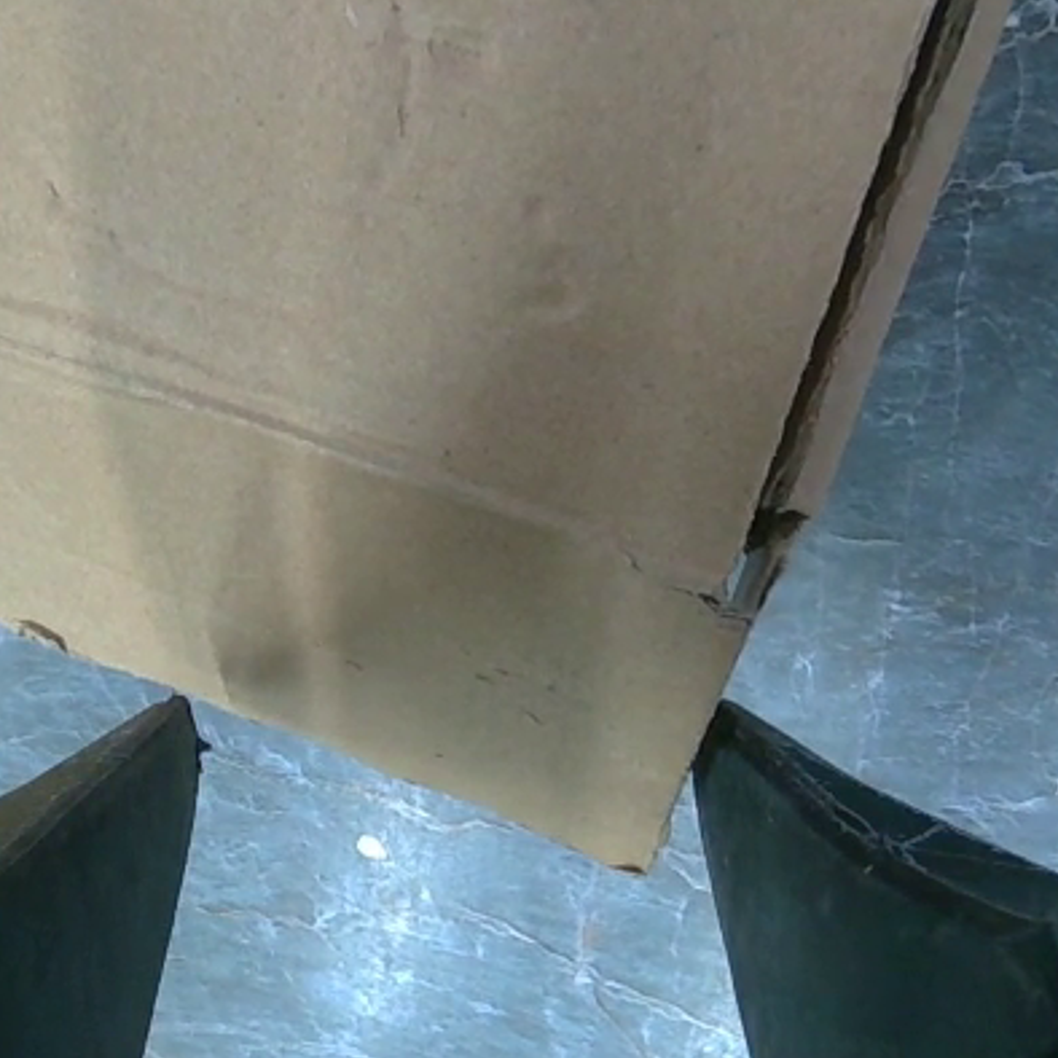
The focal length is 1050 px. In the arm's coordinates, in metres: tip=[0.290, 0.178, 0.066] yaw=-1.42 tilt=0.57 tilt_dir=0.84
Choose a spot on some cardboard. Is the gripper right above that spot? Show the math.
Cardboard: pixel (361, 345)
Going straight down, the gripper lands at: (440, 728)
Gap right in the image ~ -0.003 m
Gap up in the image ~ 0.056 m
Image right, in the arm's axes = (cos(yaw), sin(yaw)) = (cos(-1.42), sin(-1.42)) = (0.150, -0.989)
Image up, in the arm's axes = (-sin(yaw), cos(yaw)) = (0.989, 0.150)
Move = gap right * image right + gap up * image up = -0.003 * (0.150, -0.989) + 0.056 * (0.989, 0.150) = (0.055, 0.011) m
Goal = tip + move = (0.290, 0.178) + (0.055, 0.011) = (0.345, 0.189) m
Distance to move = sqrt(0.055**2 + 0.011**2) = 0.056 m
Lined up (within 0.02 m)? 0.056 >= 0.02, so no
